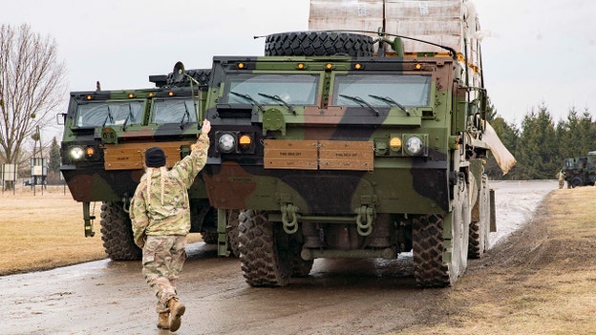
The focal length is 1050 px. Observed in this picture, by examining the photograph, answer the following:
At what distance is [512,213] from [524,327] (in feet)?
66.3

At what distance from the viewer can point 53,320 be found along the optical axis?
9531 mm

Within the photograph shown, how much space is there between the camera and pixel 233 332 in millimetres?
8570

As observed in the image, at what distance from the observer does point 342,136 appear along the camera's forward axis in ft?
34.3

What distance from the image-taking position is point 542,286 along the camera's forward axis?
11172 millimetres

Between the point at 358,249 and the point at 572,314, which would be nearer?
the point at 572,314

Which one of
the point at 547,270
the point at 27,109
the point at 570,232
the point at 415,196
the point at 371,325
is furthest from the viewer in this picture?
the point at 27,109

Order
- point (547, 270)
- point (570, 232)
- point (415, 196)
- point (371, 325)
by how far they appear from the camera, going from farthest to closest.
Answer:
1. point (570, 232)
2. point (547, 270)
3. point (415, 196)
4. point (371, 325)

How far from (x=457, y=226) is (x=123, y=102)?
6228mm

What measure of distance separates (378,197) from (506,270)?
10.8ft

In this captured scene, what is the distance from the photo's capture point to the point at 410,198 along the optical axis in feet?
35.1

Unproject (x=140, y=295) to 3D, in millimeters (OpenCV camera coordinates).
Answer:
(-1714, 1396, 11438)

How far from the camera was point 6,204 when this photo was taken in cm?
3691

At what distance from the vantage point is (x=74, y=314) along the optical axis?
32.5 feet

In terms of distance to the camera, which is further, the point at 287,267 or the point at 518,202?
the point at 518,202

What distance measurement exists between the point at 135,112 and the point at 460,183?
19.0 feet

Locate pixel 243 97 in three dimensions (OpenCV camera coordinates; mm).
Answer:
(-575, -729, 10969)

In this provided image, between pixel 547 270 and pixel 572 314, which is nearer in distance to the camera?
pixel 572 314

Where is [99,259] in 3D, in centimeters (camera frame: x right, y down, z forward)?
(-317, 147, 1680)

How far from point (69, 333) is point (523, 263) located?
7.33m

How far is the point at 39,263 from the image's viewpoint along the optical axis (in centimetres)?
1562

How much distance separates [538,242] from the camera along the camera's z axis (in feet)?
57.2

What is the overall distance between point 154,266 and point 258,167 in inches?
85.4
